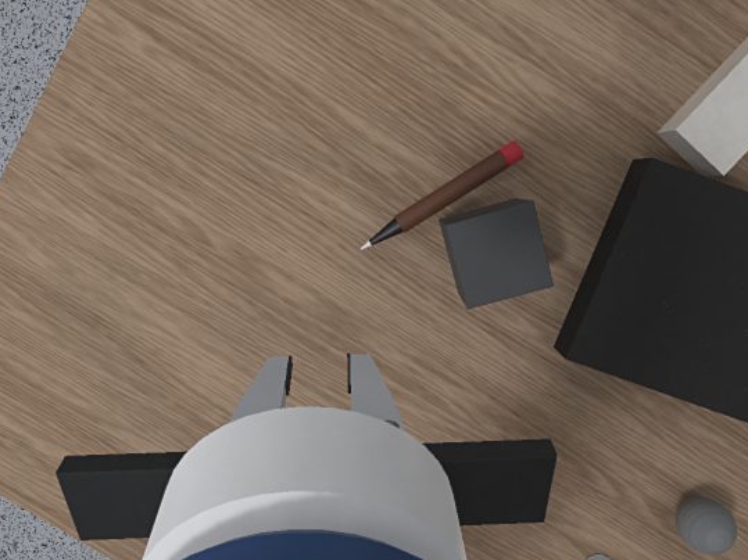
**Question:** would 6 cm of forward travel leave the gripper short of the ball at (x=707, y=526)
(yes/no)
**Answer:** Yes

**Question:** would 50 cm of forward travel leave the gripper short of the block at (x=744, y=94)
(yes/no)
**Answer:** No

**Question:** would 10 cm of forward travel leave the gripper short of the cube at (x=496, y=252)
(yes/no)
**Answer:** Yes

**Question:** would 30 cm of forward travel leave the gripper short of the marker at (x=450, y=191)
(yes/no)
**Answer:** No

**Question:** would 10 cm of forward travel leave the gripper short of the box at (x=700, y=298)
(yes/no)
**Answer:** Yes

